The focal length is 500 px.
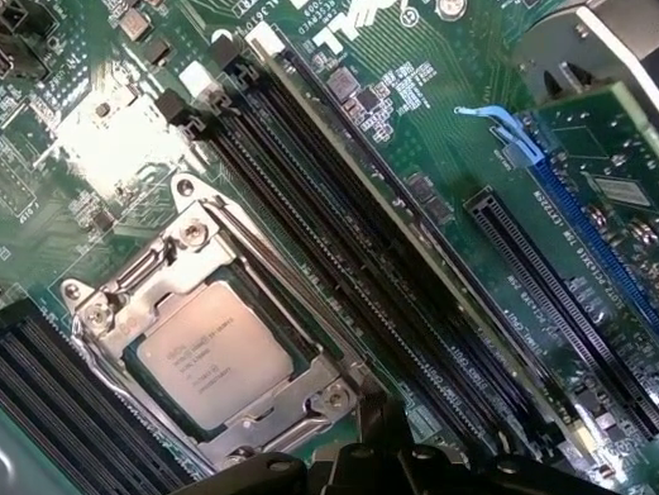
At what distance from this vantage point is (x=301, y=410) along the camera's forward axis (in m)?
0.163

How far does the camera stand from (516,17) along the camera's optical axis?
135mm

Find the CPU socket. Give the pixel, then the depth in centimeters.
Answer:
(209, 346), 16.1 centimeters

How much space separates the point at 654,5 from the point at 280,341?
125 millimetres

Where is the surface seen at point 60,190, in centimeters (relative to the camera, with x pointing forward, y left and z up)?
(16.6, 8.9, 1.9)

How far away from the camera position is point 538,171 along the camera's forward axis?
136 mm

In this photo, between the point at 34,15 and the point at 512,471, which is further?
the point at 34,15

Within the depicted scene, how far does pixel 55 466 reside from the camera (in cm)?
19.0

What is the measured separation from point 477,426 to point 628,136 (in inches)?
4.41

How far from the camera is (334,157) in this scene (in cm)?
14.7

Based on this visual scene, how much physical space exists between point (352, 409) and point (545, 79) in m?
0.113

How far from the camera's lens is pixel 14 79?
0.524 feet

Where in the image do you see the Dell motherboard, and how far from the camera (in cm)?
(443,118), 14.3 cm

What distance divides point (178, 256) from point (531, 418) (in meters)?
0.122

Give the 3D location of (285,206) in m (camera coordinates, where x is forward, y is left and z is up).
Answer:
(0.152, 0.013, 0.012)

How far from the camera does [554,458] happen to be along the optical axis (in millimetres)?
145

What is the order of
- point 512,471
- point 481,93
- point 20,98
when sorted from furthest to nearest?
1. point 20,98
2. point 481,93
3. point 512,471

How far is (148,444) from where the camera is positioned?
18.0 centimetres
